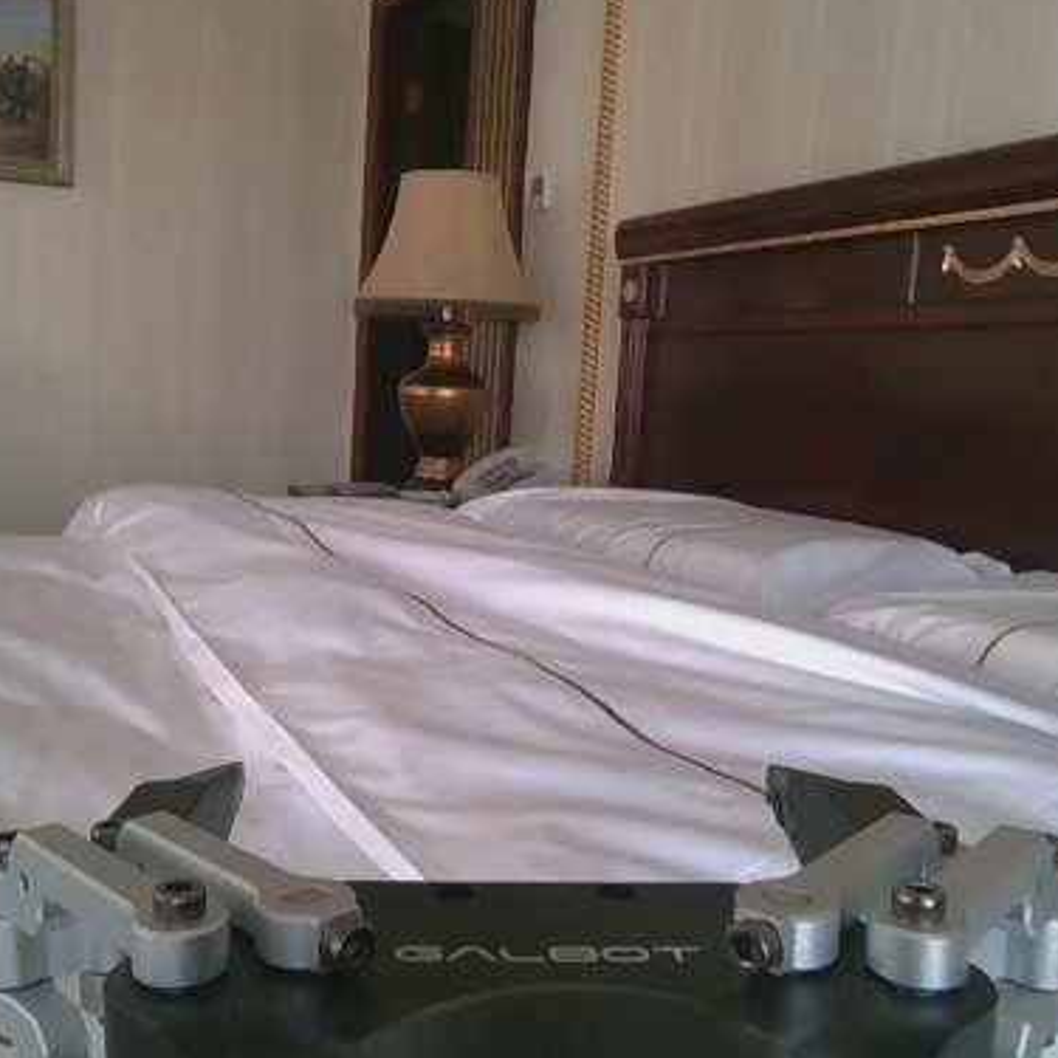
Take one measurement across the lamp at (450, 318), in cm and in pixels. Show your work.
Actual size ≈ 57.3 cm
Edges: (409, 173), (479, 416)
Size in pixels = sqrt((479 - 409)^2 + (416 - 173)^2) = 253 px
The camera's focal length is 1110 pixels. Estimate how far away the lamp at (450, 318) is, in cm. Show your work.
Distance from the camera = focal length * actual size / size in pixels = 1110 * 57.3 / 253 = 251.4 cm
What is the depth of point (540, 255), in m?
2.595
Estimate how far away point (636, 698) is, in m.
0.683
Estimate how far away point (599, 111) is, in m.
2.349
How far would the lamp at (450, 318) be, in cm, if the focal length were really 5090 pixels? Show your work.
Distance from the camera = focal length * actual size / size in pixels = 5090 * 57.3 / 253 = 1152.8 cm
